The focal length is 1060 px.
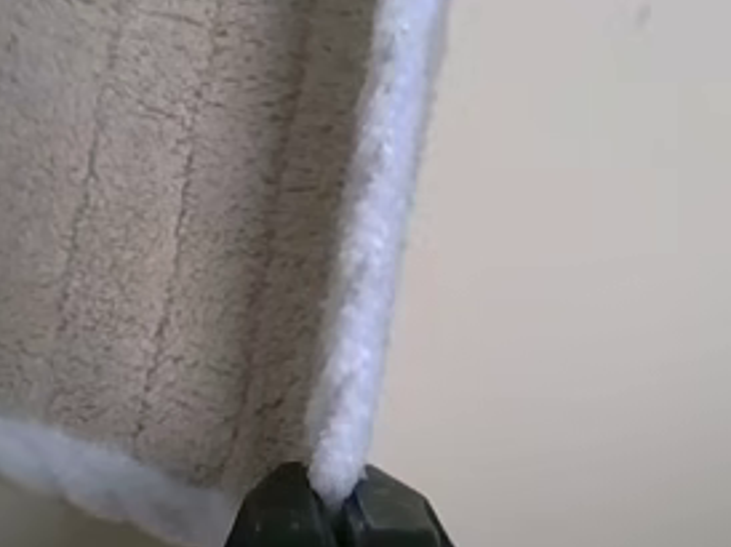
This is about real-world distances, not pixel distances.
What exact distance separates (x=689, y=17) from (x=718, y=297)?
4.3 centimetres

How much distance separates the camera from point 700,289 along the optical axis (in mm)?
173

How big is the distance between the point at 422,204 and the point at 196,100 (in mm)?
42

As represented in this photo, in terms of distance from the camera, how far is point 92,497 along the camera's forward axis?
0.416 ft

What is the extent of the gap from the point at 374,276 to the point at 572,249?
57mm

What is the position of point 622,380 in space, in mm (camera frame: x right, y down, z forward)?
(39, 17, 169)

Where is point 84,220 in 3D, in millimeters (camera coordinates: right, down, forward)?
(-34, -6, 126)

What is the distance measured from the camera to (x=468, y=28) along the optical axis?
15.9cm

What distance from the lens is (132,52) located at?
0.127m

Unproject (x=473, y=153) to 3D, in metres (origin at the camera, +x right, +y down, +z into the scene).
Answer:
(0.015, -0.017, 0.160)

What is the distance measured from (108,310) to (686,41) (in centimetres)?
9.8

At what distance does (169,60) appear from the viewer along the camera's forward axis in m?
0.128

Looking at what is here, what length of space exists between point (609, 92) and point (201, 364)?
7.7 centimetres

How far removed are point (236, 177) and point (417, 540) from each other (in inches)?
2.09

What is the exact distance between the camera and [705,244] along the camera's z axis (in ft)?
0.568

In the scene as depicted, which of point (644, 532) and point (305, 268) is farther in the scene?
point (644, 532)

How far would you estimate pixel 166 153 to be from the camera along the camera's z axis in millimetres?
128

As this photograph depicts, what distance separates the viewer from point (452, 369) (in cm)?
16.0

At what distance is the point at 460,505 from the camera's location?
0.161 metres
